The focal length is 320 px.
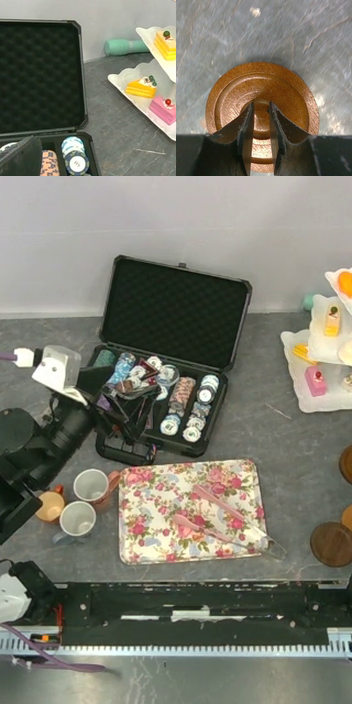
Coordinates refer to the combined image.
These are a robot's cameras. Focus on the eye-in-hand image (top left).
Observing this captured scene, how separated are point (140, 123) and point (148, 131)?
0.090 feet

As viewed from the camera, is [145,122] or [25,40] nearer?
[25,40]

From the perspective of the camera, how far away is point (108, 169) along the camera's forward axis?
59.5 centimetres

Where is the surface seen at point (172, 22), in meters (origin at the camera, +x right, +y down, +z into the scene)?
(0.262, -0.204, 0.958)

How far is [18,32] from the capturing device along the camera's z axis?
24.10 inches

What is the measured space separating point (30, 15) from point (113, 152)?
1.133 feet

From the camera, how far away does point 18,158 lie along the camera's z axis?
4.76 inches

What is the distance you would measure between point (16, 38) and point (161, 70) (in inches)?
14.04

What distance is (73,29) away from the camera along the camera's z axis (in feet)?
2.053

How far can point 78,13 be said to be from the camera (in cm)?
77.1

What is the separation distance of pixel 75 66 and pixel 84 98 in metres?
0.066

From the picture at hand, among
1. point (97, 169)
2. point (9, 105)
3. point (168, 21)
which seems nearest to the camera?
point (97, 169)

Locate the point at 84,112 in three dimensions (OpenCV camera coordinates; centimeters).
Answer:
(-0.6, 4.7, 60.4)

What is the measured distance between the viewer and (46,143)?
563 millimetres

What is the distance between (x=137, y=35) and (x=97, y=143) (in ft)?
1.323

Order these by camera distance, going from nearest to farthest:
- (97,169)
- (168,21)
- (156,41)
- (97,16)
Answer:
1. (97,169)
2. (156,41)
3. (97,16)
4. (168,21)

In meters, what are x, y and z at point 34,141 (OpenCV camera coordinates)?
(-0.023, 0.024, 0.142)

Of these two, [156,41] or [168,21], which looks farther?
[168,21]

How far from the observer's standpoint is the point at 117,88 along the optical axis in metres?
0.752

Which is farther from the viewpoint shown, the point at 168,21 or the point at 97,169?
the point at 168,21

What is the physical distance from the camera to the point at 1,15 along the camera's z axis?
2.238ft

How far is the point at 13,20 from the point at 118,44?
34.4cm

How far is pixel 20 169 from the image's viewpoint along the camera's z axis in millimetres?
123
